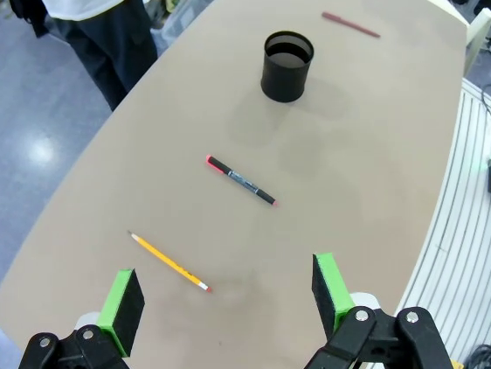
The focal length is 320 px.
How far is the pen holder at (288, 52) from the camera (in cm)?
51.9
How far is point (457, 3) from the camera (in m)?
1.601
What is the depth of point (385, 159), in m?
0.509
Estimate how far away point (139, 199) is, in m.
0.514
